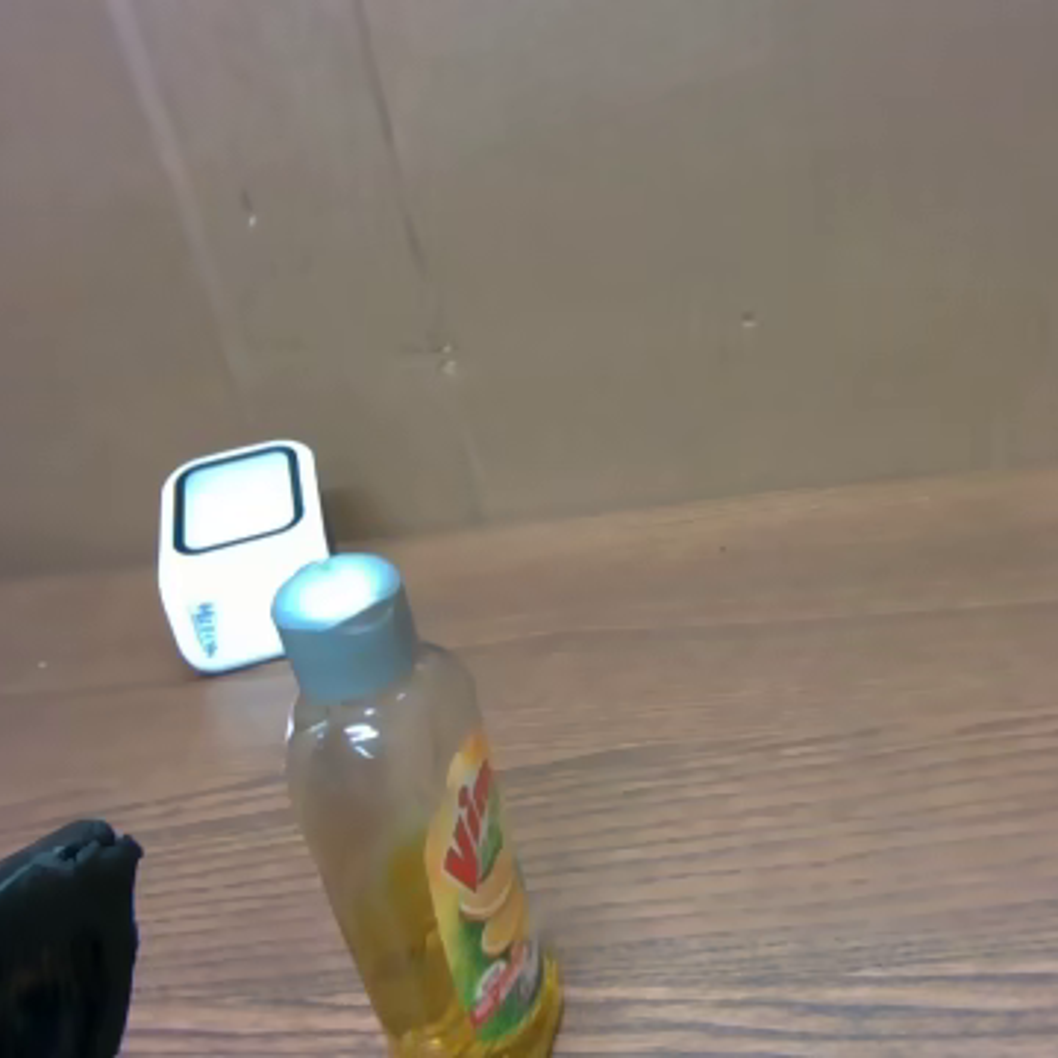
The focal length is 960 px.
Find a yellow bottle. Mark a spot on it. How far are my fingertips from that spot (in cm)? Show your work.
Where the fingertips would meet: at (636, 875), depth ≈ 9.5 cm
Yellow bottle: at (395, 794), depth ≈ 23.0 cm
Ahead = object depth - fingertip depth = 23.0 - 9.5 = 13.5 cm
Right of the fingertips ≈ -5.9 cm
Down from the fingertips ≈ 3.0 cm
Straight-line distance = sqrt(ahead^2 + right^2 + down^2) = sqrt(13.5^2 + (-5.9)^2 + 3.0^2) = 15.0 cm
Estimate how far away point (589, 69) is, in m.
0.54
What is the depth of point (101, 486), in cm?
68.1
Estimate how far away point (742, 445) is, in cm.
62.9
